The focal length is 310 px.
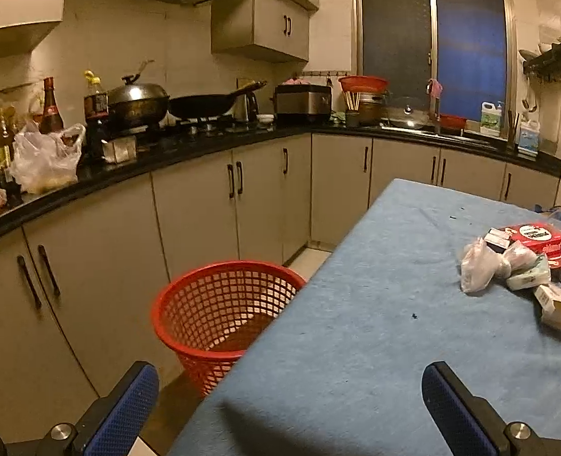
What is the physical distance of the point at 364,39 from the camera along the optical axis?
193.3 centimetres

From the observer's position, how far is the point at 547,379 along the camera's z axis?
15.6 centimetres

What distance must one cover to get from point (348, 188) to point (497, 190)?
84.7 cm

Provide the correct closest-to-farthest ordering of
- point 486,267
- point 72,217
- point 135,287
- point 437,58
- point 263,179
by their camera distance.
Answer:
point 486,267 < point 72,217 < point 135,287 < point 263,179 < point 437,58

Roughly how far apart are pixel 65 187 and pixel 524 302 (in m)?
0.82

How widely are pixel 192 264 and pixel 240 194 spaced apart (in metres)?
0.34

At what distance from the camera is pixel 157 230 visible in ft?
2.80

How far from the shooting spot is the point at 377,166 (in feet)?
5.34

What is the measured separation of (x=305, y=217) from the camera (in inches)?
73.67

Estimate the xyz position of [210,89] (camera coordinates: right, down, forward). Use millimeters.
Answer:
(-411, -830, 1691)

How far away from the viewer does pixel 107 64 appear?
105.3 cm

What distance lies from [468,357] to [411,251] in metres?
0.19

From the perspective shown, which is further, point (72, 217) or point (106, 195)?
point (106, 195)

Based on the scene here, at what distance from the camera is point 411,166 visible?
1.54 metres

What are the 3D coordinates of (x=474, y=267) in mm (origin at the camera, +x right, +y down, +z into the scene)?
(199, 34, 273)

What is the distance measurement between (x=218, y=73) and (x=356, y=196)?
1118mm

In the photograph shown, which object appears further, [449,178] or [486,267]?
[449,178]

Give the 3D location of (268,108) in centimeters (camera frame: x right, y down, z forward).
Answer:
(-8.2, -82.3, 202.5)

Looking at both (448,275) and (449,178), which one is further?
(449,178)

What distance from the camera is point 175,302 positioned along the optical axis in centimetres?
41.4

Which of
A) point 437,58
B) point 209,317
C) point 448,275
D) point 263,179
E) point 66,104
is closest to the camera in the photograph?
point 448,275

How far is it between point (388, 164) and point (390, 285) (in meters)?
1.44

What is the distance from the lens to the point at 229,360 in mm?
295
